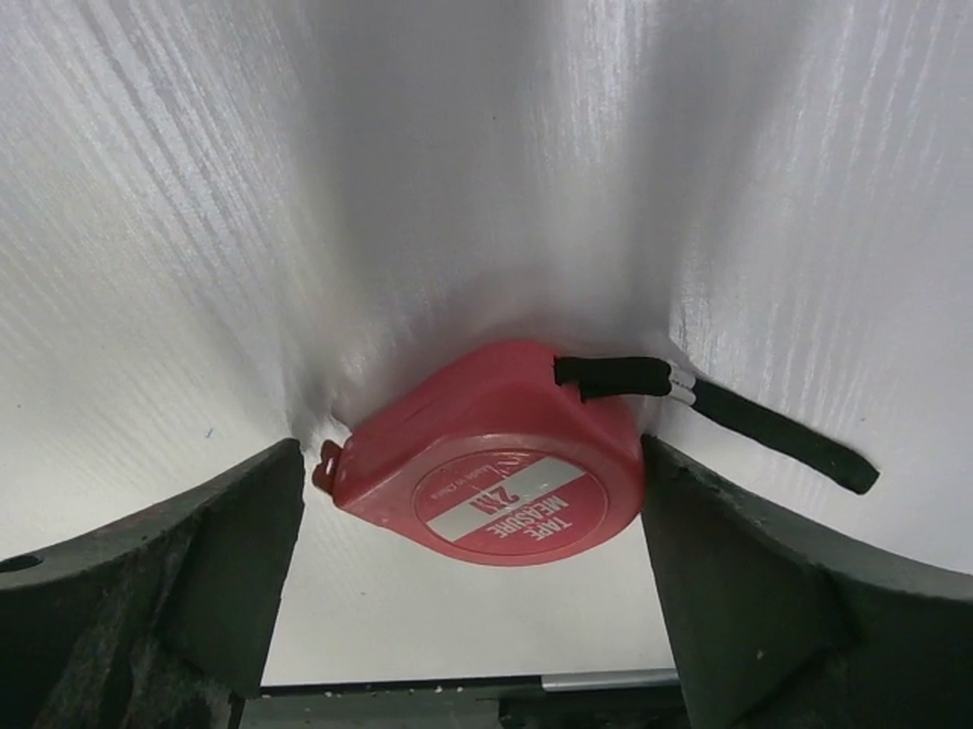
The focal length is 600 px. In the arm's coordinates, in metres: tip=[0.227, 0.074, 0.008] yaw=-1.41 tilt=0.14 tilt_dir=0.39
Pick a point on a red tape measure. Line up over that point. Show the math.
Red tape measure: pixel (484, 474)
Where the gripper would land: (471, 450)
Error right in the image ≈ 0.003 m
Error up in the image ≈ 0.021 m (as if seen from straight overhead; perspective puts the point's pixel below the landing spot)
Image right, in the arm's axes = (cos(yaw), sin(yaw)) = (cos(-1.41), sin(-1.41)) = (0.160, -0.987)
Image up, in the arm's axes = (-sin(yaw), cos(yaw)) = (0.987, 0.160)
Move = error right × image right + error up × image up = 0.003 × (0.160, -0.987) + 0.021 × (0.987, 0.160) = (0.021, 0.000) m
New position = tip + move = (0.227, 0.074) + (0.021, 0.000) = (0.248, 0.074) m
Length of the move = √(0.021² + 0.000²) = 0.021 m
Lined up to begin with (within 0.02 m)? 0.021 ≥ 0.02, so no
